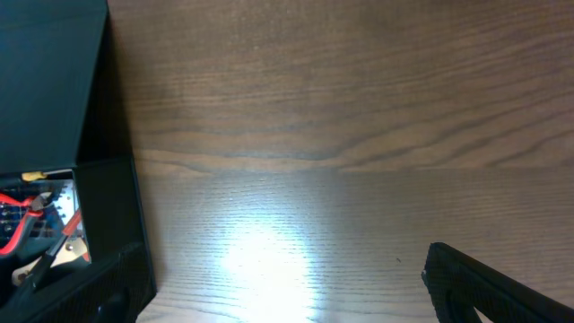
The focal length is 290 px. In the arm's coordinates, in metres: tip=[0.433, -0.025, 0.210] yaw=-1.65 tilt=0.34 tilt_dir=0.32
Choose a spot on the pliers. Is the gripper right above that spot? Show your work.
Pliers: at (37, 203)
Going straight down, the gripper lands at: (314, 169)
Offset right in the picture ≈ -0.335 m
Offset up in the picture ≈ -0.047 m
Picture right, in the arm's axes = (cos(yaw), sin(yaw)) = (cos(-1.65), sin(-1.65)) = (-0.079, -0.997)
Picture up, in the arm's axes = (-sin(yaw), cos(yaw)) = (0.997, -0.079)
Move = offset right * picture right + offset up * picture up = -0.335 * (-0.079, -0.997) + (-0.047) * (0.997, -0.079) = (-0.020, 0.338) m
Target = tip + move = (0.433, -0.025) + (-0.020, 0.338) = (0.413, 0.313) m
Length of the move = sqrt((-0.020)^2 + 0.338^2) = 0.339 m
Lined up (within 0.02 m)? 0.339 >= 0.02, so no
